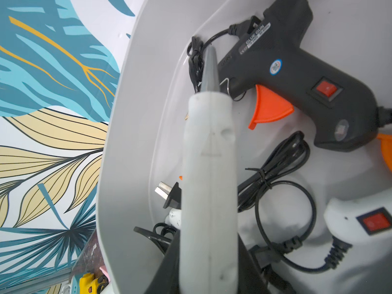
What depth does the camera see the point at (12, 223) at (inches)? 16.1 in
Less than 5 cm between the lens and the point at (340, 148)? no
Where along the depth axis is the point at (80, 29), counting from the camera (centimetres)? 22.8 cm
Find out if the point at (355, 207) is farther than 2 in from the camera yes
